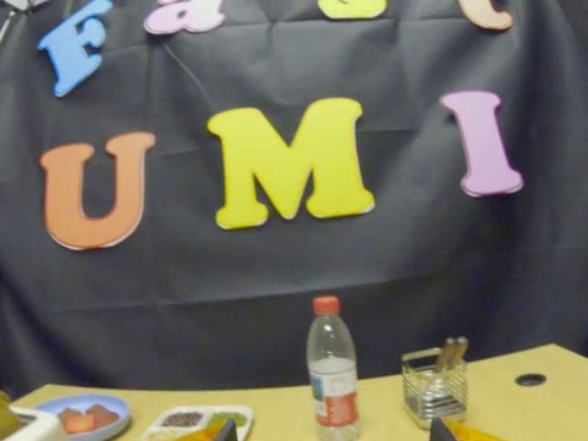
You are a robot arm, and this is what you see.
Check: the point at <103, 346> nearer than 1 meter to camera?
Yep

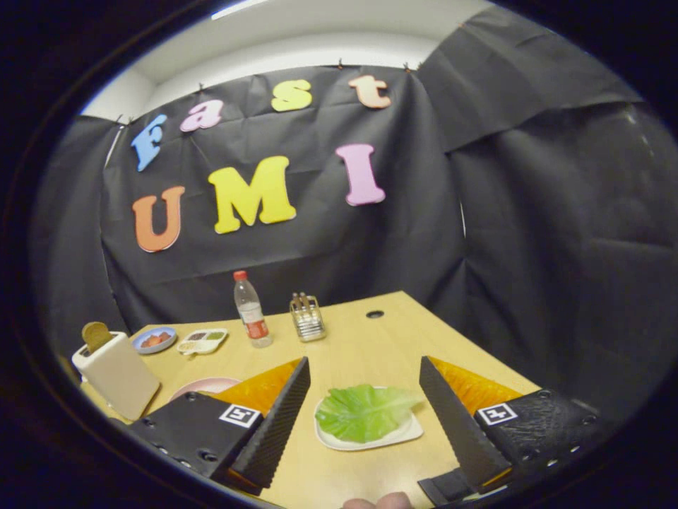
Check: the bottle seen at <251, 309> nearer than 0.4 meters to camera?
Nope

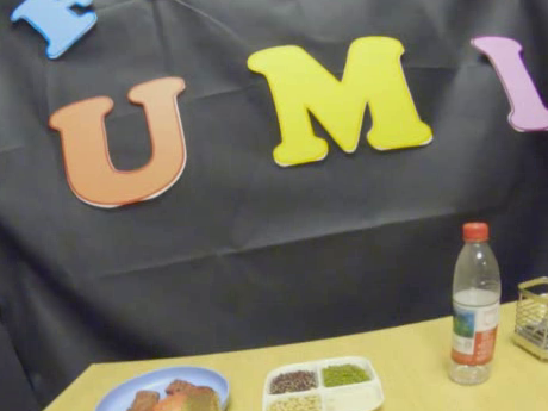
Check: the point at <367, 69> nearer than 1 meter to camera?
Yep

